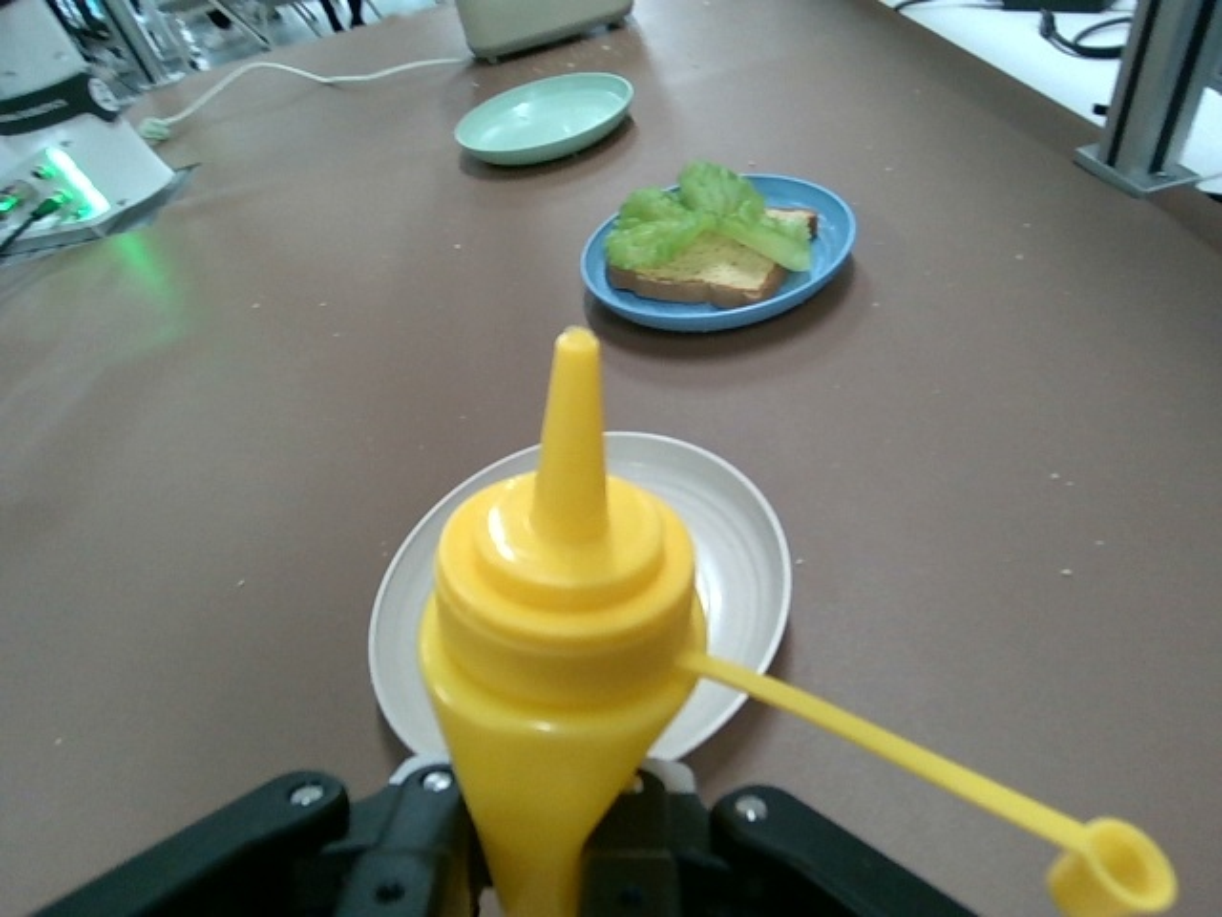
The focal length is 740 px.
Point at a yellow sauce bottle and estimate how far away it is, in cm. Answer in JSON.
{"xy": [562, 616], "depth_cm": 9.6}
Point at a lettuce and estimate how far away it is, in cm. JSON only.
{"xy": [659, 220], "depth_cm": 55.5}
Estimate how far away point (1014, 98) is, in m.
0.666
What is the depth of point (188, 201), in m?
0.919
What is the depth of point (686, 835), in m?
0.111
